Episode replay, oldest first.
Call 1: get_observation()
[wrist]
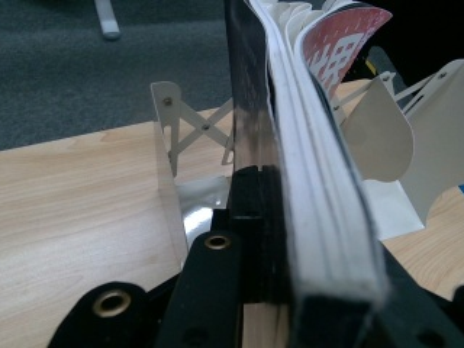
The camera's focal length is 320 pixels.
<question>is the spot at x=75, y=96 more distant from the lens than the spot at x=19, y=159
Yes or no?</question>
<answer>Yes.</answer>
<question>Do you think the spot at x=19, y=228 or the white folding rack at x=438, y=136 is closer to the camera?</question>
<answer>The spot at x=19, y=228.</answer>
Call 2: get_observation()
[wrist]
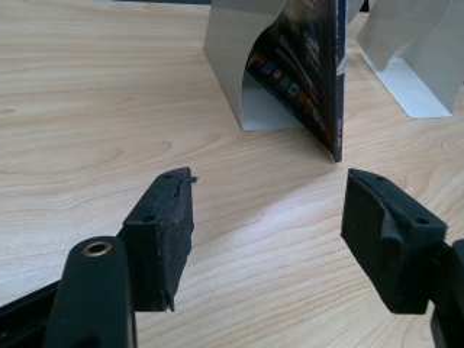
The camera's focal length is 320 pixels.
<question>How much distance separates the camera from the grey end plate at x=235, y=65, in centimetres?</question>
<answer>30.6 cm.</answer>
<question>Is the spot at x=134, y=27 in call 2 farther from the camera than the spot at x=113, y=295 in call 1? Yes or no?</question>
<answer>Yes.</answer>
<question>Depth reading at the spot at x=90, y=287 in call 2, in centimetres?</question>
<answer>5.7 cm.</answer>
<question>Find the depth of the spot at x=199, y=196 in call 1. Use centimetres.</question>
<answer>38.6 cm.</answer>
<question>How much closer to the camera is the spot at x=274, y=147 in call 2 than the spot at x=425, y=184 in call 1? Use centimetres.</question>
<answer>9.8 cm.</answer>
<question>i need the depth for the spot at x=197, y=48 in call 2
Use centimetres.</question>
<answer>38.0 cm.</answer>
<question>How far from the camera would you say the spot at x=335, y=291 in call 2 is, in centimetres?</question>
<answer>24.0 cm.</answer>
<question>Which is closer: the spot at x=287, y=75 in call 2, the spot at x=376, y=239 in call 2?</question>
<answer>The spot at x=376, y=239 in call 2.</answer>
